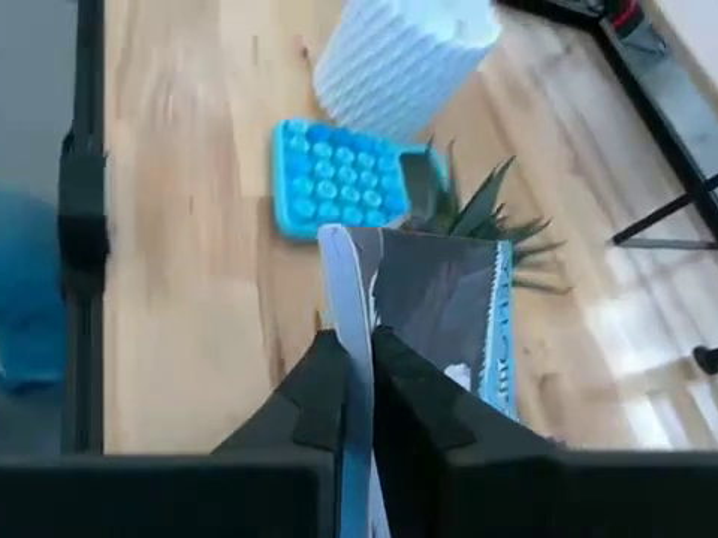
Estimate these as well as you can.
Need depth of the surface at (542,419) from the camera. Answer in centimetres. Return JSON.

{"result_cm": 39.1}

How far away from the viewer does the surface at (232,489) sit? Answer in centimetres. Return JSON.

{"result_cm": 3.3}

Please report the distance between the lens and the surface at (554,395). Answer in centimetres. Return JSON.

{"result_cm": 40.8}

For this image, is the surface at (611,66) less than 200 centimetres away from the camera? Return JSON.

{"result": true}

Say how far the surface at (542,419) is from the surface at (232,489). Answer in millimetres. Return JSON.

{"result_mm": 402}

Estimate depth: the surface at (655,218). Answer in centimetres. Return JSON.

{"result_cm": 52.8}

